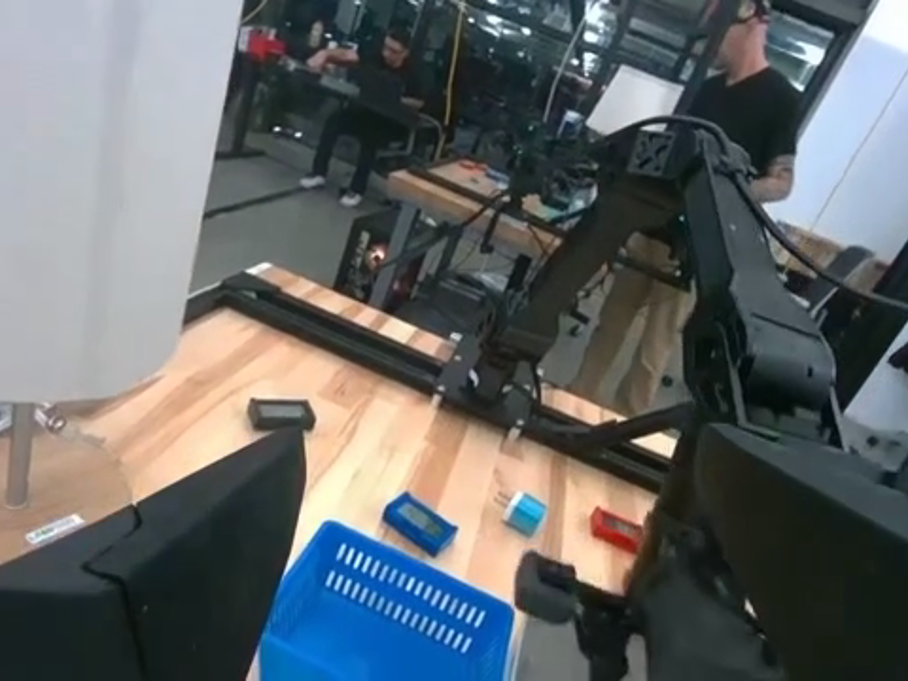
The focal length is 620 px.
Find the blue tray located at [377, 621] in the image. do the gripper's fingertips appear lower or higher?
The gripper's fingertips are higher in the image.
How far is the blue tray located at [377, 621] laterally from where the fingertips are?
Roughly 2.7 in to the left for the blue tray located at [377, 621].
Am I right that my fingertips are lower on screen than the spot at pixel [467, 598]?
No.
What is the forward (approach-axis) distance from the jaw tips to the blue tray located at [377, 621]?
Still 10.4 in.
